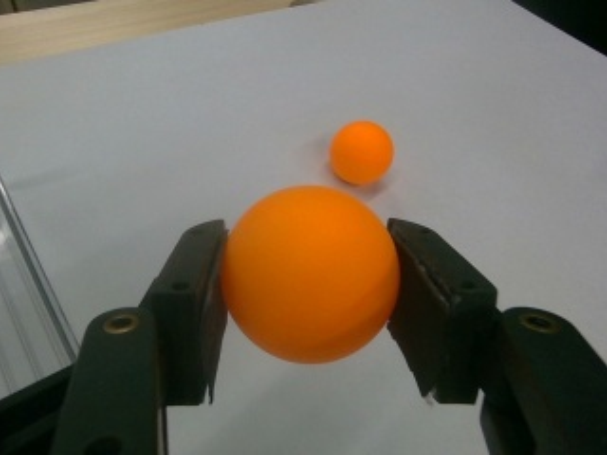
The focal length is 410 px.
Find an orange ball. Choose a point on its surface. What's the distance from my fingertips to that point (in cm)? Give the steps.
Where the fingertips would meet: at (300, 255), depth ≈ 11.4 cm
Orange ball: at (312, 262), depth ≈ 6.9 cm
Ahead = object depth − fingertip depth = 6.9 − 11.4 = -4.5 cm
Right of the fingertips ≈ -0.2 cm
Down from the fingertips ≈ -0.2 cm
Straight-line distance = √(ahead² + right² + down²) = √((-4.5)² + (-0.2)² + (-0.2)²) = 4.5 cm
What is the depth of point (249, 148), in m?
0.274
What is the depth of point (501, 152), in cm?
32.1
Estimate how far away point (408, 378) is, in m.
0.202
